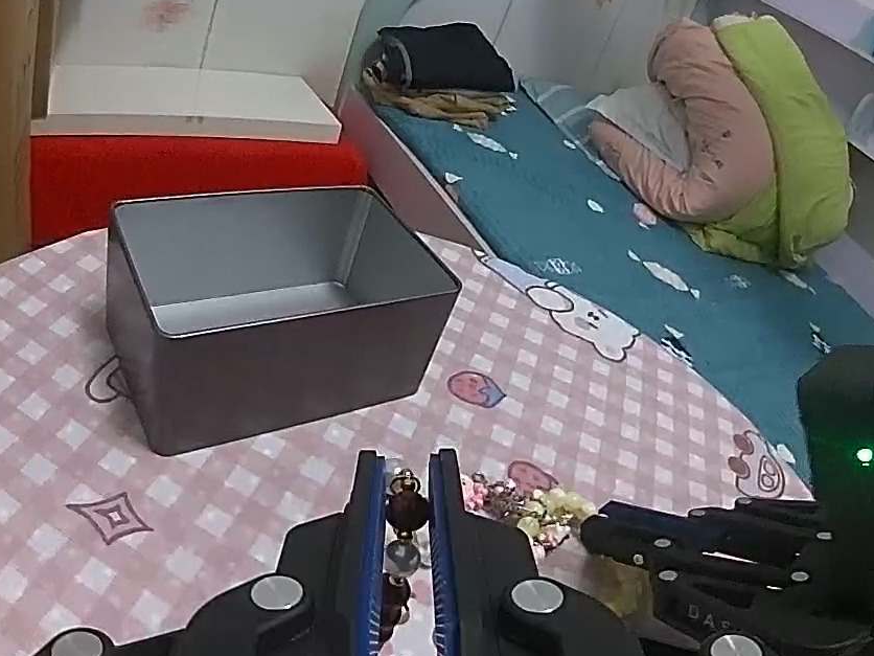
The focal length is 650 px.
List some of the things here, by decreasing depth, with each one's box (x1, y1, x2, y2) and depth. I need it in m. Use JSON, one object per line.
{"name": "folded black clothing", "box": [380, 22, 515, 93], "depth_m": 1.488}
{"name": "gray metal box", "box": [107, 188, 460, 455], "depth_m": 0.336}

